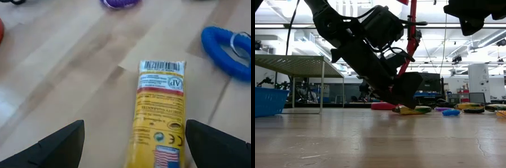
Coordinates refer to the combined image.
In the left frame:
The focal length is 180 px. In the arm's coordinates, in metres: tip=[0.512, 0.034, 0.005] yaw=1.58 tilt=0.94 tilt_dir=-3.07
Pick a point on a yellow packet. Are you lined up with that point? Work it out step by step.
Yellow packet: pixel (159, 132)
Spot straight below the gripper: (136, 126)
Gap right in the image ≈ 0.013 m
Gap up in the image ≈ -0.004 m
Image right, in the arm's axes = (cos(yaw), sin(yaw)) = (cos(1.58), sin(1.58)) = (-0.009, 1.000)
Image up, in the arm's axes = (-sin(yaw), cos(yaw)) = (-1.000, -0.009)
Move = gap right × image right + gap up × image up = 0.013 × (-0.009, 1.000) + (-0.004) × (-1.000, -0.009) = (0.004, 0.013) m
Target = tip + move = (0.512, 0.034) + (0.004, 0.013) = (0.516, 0.047) m
Distance to move = √(0.004² + 0.013²) = 0.014 m
Lined up (within 0.02 m)? 0.014 < 0.02, so yes
